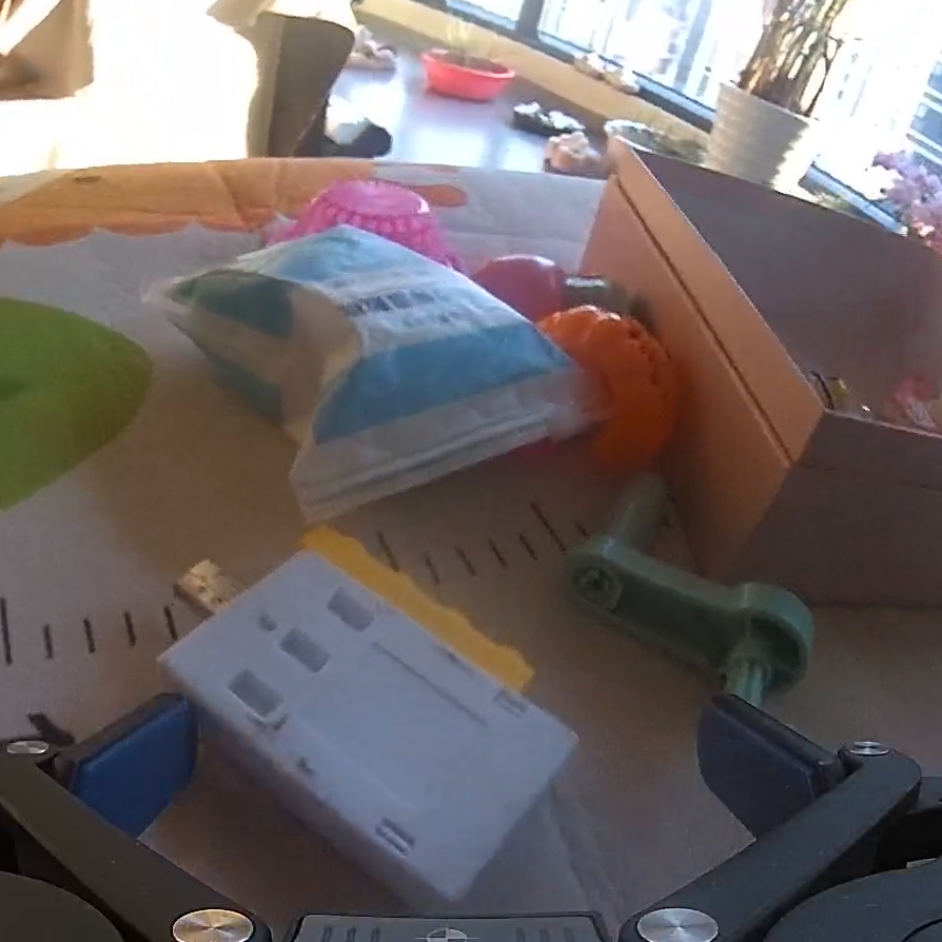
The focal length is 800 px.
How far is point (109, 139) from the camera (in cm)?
71.8
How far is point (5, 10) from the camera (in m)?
0.57
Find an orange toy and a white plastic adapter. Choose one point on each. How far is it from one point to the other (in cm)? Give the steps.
Orange toy: at (613, 348), depth ≈ 23.4 cm
White plastic adapter: at (415, 762), depth ≈ 14.9 cm
Gap in the image plane ≈ 11.3 cm
Depth gap = 23.4 - 14.9 = 8.5 cm
Distance = √(gap in the image plane² + depth gap²) = √(11.3² + 8.5²) = 14.1 cm
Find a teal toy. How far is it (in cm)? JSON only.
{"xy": [748, 639], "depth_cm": 18.6}
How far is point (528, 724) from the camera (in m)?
0.16
